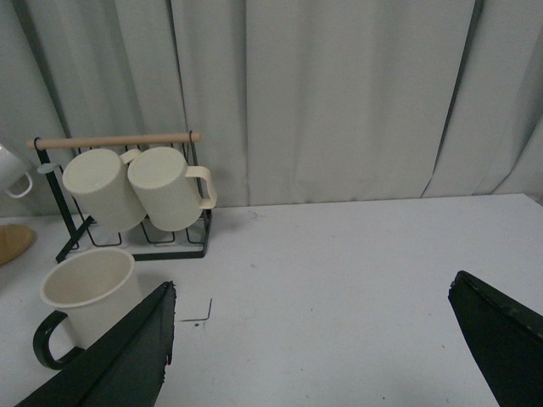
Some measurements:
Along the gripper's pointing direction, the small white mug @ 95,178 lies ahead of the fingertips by 301 millimetres.
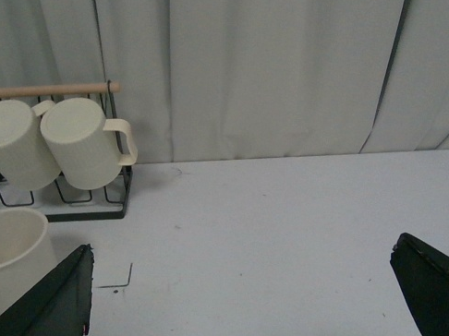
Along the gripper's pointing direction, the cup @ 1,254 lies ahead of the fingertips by 227 millimetres.
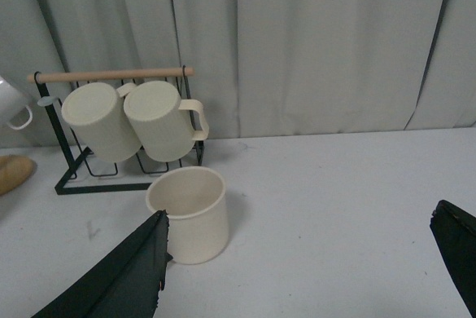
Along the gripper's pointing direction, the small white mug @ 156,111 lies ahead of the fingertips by 303 millimetres.
